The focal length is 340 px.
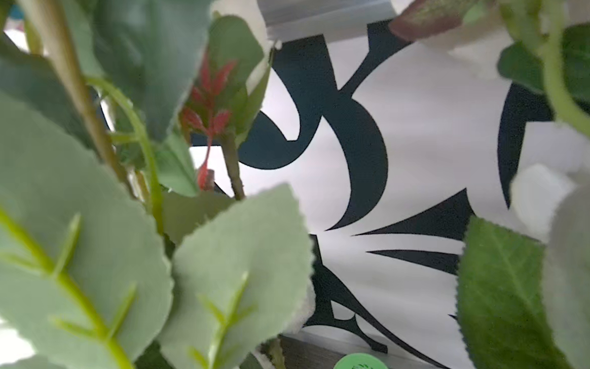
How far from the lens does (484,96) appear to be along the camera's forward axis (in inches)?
9.90

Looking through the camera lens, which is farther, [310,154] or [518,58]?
[310,154]

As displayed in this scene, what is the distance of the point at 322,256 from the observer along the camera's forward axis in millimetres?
407

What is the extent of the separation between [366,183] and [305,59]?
120 millimetres

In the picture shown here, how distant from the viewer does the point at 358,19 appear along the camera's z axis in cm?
20.9

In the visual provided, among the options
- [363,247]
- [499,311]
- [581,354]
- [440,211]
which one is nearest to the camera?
[581,354]

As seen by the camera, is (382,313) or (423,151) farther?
(382,313)

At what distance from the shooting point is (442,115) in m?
0.268

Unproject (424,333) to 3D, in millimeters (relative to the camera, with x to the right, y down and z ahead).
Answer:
(145, 163, 419)

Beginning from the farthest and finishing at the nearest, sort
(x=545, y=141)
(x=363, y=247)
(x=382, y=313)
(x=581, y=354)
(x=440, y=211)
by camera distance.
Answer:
(x=382, y=313) > (x=363, y=247) > (x=440, y=211) > (x=545, y=141) > (x=581, y=354)

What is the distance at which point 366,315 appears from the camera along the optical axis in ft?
1.443

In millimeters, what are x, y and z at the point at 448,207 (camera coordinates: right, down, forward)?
(126, 19, 313)

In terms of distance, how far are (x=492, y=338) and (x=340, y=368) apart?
0.325 m

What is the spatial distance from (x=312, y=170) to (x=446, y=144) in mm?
114

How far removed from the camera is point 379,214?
34.3 cm

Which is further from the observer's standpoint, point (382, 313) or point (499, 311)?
point (382, 313)

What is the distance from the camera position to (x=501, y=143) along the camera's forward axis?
0.268 meters

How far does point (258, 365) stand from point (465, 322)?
0.071 m

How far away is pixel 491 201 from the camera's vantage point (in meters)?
0.297

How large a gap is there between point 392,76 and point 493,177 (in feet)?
0.350

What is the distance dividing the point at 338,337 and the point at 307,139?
292mm

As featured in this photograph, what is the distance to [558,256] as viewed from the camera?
0.082 meters

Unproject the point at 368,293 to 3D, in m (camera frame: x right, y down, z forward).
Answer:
(0.081, 0.120, 0.416)
